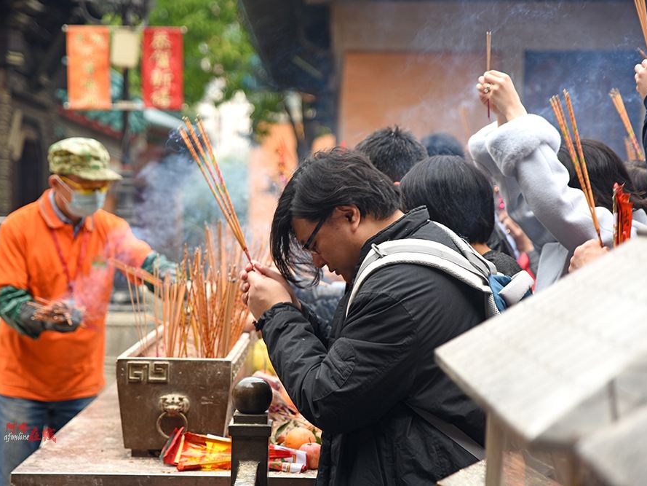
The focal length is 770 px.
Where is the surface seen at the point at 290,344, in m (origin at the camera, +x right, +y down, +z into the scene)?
(-0.08, 0.24, 1.80)

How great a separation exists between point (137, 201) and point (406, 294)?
7464mm

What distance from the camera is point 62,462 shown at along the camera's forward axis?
2457 mm

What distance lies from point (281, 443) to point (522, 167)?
47.0 inches

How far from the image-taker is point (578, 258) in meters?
1.91

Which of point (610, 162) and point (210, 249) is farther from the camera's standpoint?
point (210, 249)

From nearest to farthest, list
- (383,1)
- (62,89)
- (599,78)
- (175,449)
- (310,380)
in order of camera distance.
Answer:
1. (310,380)
2. (175,449)
3. (599,78)
4. (383,1)
5. (62,89)

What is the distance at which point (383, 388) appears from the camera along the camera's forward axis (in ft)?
5.37

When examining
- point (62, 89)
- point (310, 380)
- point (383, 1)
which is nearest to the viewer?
point (310, 380)

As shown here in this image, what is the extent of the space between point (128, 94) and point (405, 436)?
9002 millimetres

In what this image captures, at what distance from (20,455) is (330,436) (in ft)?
6.35

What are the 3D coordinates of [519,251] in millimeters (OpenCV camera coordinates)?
(944, 39, 3740)

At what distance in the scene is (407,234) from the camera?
6.06ft

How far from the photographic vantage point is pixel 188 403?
2.56m

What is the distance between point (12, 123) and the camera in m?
10.5

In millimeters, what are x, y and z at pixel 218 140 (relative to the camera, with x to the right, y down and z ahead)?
(-2380, -2330, 17540)

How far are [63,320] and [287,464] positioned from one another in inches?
53.0

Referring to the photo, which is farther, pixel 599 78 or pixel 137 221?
pixel 137 221

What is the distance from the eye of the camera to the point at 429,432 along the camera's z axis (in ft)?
5.52

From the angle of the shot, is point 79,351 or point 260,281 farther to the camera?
point 79,351

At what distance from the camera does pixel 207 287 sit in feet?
9.60

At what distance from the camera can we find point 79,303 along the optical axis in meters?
3.48

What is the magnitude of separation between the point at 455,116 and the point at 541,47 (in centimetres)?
98
